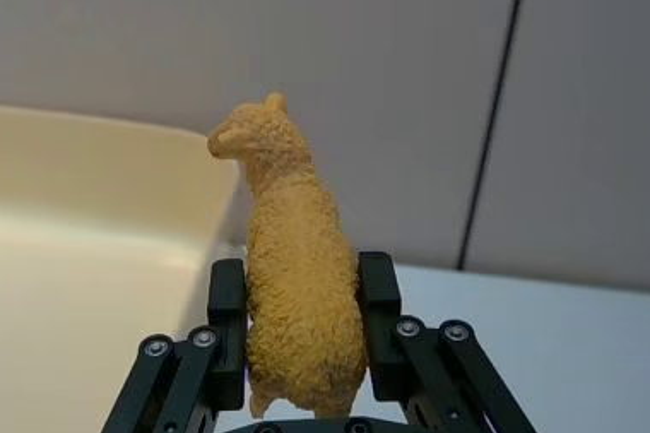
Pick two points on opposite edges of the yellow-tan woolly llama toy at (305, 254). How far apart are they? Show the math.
Physical span ≈ 2.6 cm
Edge pixels: (246, 264), (351, 248)
Span in the image = √((351 − 246)² + (264 − 248)²) = 106 px
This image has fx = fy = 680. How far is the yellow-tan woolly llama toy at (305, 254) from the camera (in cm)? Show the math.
Distance from the camera = focal length × physical span / span in the image = 680 × 2.6 / 106 = 16.7 cm
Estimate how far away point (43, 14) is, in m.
0.386
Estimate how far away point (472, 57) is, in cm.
36.3
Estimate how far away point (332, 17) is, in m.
0.363
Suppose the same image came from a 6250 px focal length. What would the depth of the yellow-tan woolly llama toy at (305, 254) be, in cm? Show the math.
Distance from the camera = focal length × physical span / span in the image = 6250 × 2.6 / 106 = 153.3 cm
